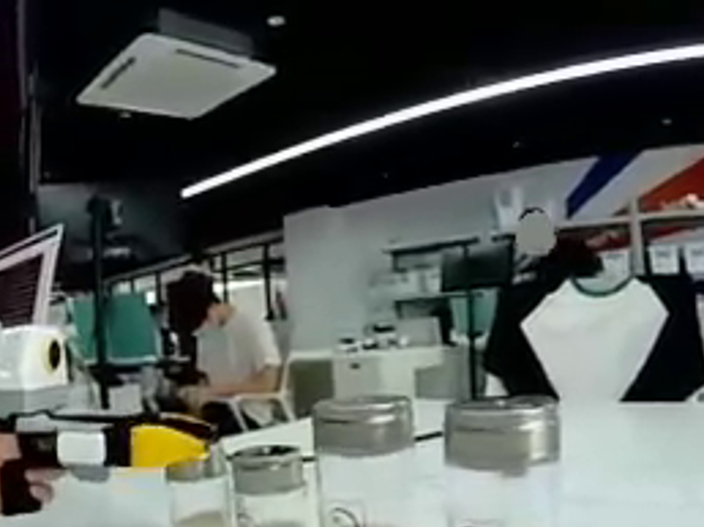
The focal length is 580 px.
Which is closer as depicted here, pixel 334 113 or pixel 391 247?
pixel 334 113

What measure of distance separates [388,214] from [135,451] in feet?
17.483

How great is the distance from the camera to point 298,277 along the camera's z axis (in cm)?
570.4

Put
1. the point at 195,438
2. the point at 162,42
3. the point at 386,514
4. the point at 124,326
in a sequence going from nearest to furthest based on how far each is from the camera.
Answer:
the point at 386,514, the point at 195,438, the point at 124,326, the point at 162,42

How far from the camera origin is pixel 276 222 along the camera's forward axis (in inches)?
233.69

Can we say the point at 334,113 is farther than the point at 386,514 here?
Yes

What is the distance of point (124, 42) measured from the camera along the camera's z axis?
291.2 cm

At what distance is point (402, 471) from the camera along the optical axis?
11.10 inches

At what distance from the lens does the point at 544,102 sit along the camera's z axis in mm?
4779

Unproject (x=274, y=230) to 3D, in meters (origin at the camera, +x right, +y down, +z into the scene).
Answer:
(-0.791, -0.346, 5.897)

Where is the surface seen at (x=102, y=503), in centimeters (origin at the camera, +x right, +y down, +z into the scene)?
(-26.8, 24.6, 53.3)

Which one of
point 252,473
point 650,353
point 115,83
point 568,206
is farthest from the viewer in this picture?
point 568,206

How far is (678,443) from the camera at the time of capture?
0.615 metres

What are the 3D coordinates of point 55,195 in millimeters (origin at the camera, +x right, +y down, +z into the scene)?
(-1162, -316, 2081)

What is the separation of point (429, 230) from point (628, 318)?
443.5 centimetres

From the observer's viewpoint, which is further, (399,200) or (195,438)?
(399,200)

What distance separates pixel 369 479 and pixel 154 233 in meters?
2.147

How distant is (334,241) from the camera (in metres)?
5.693

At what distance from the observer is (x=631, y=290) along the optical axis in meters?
1.116

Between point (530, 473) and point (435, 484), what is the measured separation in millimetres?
353

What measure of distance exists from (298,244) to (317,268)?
0.328 metres

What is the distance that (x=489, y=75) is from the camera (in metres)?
4.089

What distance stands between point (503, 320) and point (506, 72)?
319.4 cm
